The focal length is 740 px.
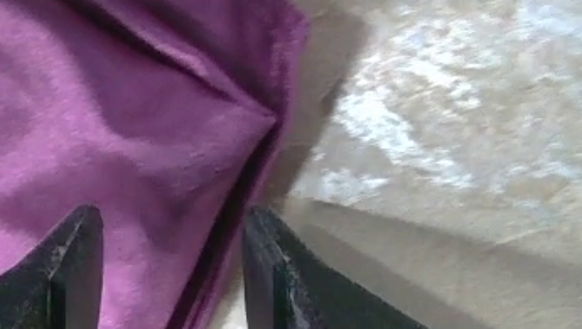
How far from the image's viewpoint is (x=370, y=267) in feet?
0.502

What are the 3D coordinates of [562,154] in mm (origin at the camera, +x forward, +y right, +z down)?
(135, 46, -2)

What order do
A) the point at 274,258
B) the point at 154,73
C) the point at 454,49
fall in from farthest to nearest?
the point at 154,73, the point at 454,49, the point at 274,258

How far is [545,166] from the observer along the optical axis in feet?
0.448

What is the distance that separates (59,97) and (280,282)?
0.098 meters

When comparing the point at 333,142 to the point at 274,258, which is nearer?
the point at 274,258

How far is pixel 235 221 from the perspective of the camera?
0.540ft

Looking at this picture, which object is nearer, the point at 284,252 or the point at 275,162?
the point at 284,252

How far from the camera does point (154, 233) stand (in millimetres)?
168

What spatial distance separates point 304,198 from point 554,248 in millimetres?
49

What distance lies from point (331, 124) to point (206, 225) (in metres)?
0.036

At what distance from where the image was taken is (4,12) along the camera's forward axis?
18.0 centimetres

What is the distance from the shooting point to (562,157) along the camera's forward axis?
0.444ft

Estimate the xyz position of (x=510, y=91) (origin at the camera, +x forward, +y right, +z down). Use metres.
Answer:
(0.138, 0.038, -0.013)

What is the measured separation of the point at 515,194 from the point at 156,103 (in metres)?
0.077

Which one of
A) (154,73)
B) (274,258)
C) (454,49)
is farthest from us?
(154,73)

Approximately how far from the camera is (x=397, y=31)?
0.147 metres

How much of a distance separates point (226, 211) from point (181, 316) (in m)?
0.028

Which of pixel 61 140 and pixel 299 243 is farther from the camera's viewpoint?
pixel 61 140

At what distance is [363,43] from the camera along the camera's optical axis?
0.150m

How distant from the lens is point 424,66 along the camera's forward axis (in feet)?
0.476

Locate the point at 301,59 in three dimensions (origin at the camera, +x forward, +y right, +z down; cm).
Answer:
(15.6, 0.2, -2.2)

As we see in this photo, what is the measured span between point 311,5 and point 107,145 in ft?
0.189
